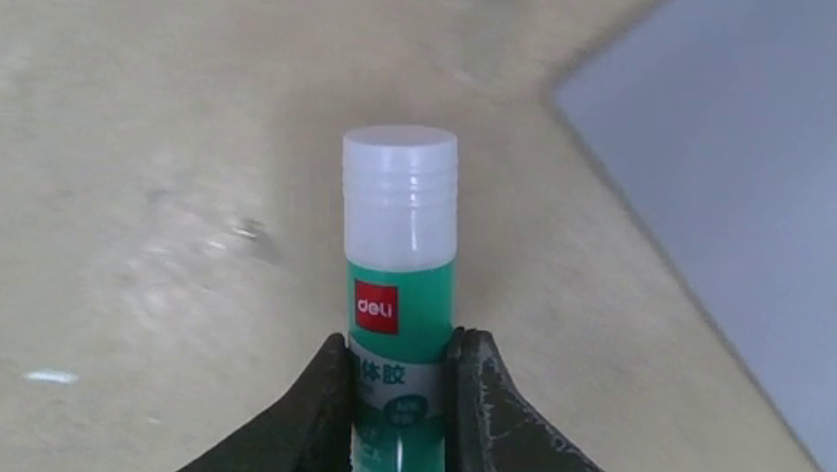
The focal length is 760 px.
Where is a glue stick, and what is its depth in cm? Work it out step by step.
Location: (396, 156)
Edge pixels: (350, 340), (447, 340)
Size in pixels = 447 - 350 = 97 px
True size: about 1.7 cm
Distance from the camera = focal length * true size / size in pixels = 760 * 1.7 / 97 = 13.3 cm
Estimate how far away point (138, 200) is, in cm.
14.9
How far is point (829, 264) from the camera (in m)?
0.17
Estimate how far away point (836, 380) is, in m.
0.17
